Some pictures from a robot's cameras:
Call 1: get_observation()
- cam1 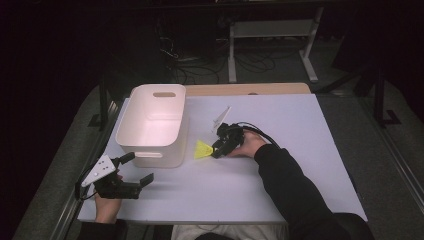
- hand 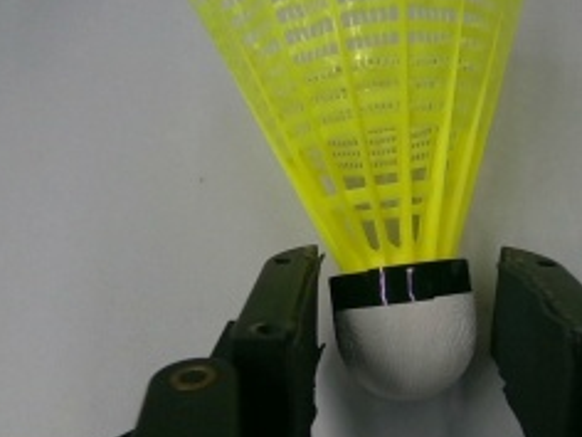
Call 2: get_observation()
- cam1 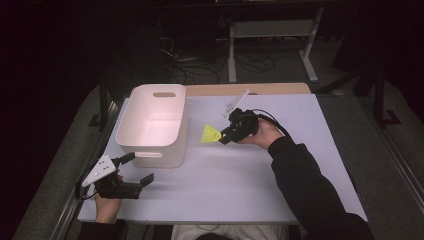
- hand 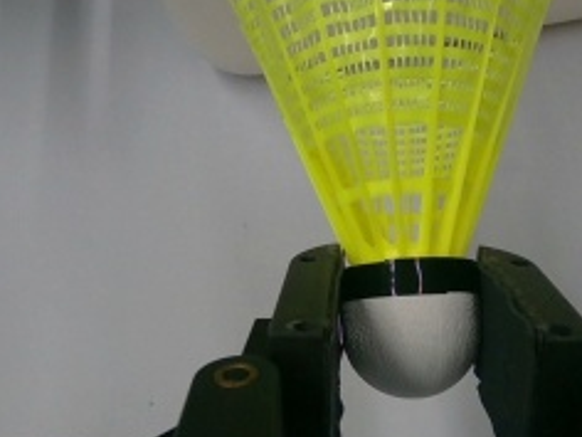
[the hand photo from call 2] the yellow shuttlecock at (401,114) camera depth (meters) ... 0.090
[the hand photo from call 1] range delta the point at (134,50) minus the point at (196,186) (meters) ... 0.022
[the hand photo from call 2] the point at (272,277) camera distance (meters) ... 0.201
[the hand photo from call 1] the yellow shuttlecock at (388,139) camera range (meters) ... 0.082
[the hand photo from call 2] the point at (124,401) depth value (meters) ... 0.192
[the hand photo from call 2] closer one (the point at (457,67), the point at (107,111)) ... point at (457,67)
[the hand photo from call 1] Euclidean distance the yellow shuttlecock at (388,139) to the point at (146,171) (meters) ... 0.078
